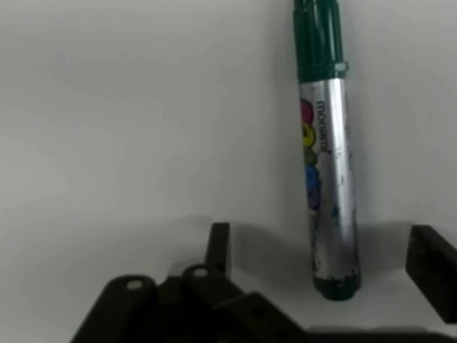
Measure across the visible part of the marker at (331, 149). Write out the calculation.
Real size ≈ 1.8 cm
Edge pixels: (303, 151), (351, 148)
Size in the image = √((351 − 303)² + (151 − 148)²) = 48 px
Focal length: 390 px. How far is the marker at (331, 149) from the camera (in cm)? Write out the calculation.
Depth = focal length × real size / size in the image = 390 × 1.8 / 48 = 14.6 cm
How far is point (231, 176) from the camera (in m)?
0.166
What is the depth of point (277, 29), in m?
0.150
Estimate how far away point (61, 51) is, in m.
0.158
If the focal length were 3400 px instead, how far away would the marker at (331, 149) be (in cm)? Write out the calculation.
Depth = focal length × real size / size in the image = 3400 × 1.8 / 48 = 127.5 cm
